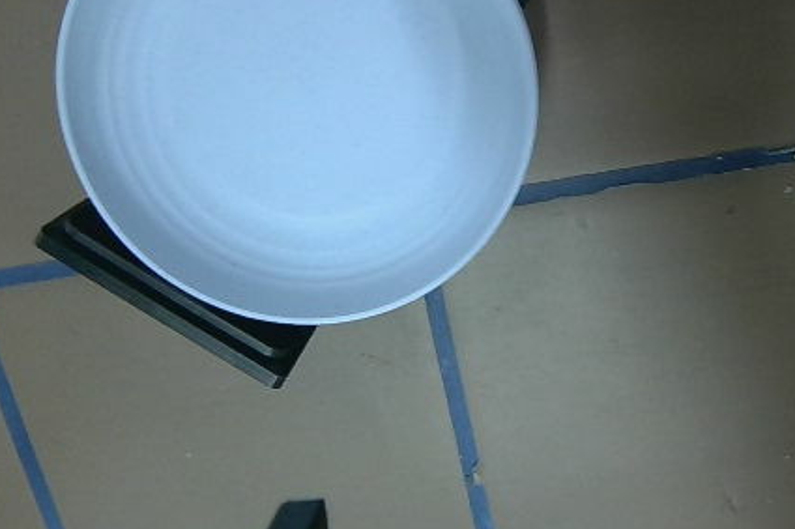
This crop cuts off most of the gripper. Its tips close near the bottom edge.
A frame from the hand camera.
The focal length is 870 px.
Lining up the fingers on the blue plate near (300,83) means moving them 11.6 centimetres to the left and 8.7 centimetres up.
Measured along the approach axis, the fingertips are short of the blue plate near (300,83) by 25.2 centimetres.
